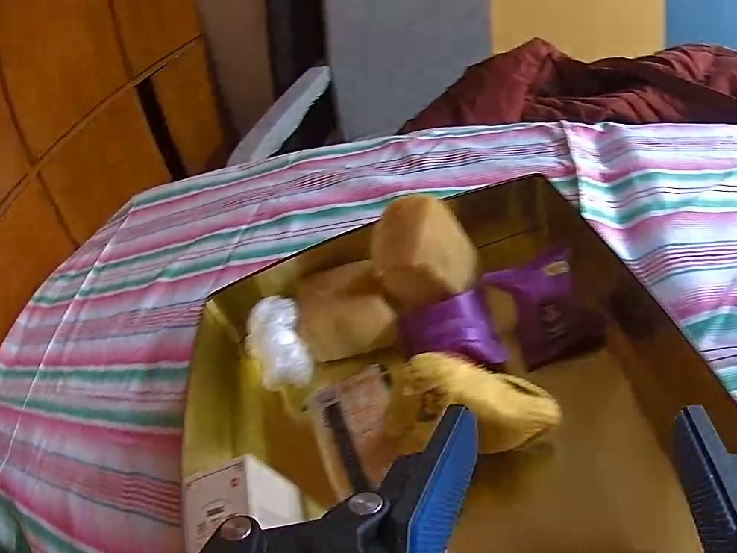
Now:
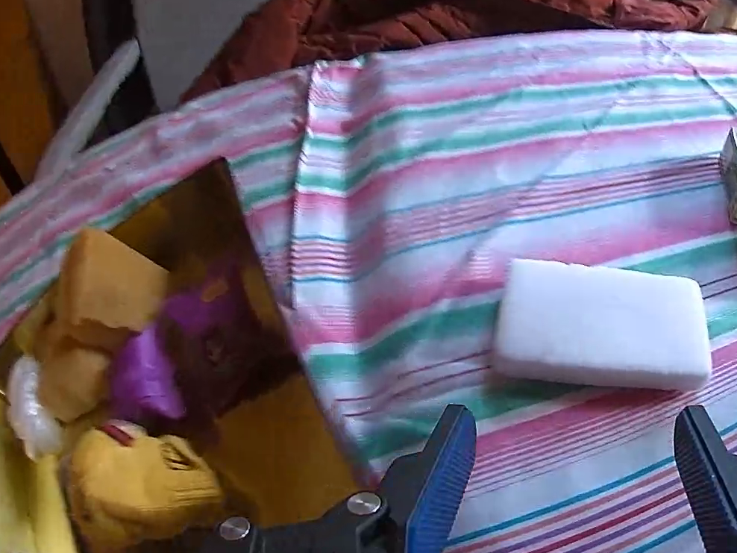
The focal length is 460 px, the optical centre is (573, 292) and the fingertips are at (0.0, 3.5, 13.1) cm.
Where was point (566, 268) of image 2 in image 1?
out of view
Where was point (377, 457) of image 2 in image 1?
[691, 405]
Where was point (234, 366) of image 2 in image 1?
[565, 331]
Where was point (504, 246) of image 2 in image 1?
out of view
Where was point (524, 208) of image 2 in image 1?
out of view
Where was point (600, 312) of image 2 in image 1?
out of view
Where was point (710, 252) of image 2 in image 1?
out of view
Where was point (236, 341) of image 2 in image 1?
[570, 312]
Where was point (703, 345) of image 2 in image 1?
out of view
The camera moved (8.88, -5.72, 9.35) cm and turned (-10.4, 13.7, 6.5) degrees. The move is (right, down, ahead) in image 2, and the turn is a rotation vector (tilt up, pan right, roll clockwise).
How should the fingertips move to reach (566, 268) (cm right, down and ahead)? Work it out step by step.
Match in image 1: out of view, so can't triangulate
Depth by eye ≈ 22.0 cm
Right of the camera = (x − centre x) × depth / focal length = (566 − 573) × 22.0 / 460 = -0.3 cm
Down from the camera = (y − centre y) × depth / focal length = (268 − 292) × 22.0 / 460 = -1.1 cm
Offset = (right, down, depth) − fingertips = (-0.3, -1.1, 22.0) − (0.0, 3.5, 13.1) = (-0.3, -4.6, 8.9) cm
Between the fingers? no
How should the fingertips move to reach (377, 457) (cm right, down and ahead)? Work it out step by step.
Match in image 1: (691, 405)
Lens distortion: too large to triangulate
Depth by eye ≈ 17.8 cm
Right of the camera ≈ -8.5 cm
Down from the camera ≈ 7.2 cm
Offset = (right, down, depth) − fingertips = (-8.5, 7.2, 17.8) − (0.0, 3.5, 13.1) = (-8.5, 3.7, 4.7) cm
Between the fingers? no
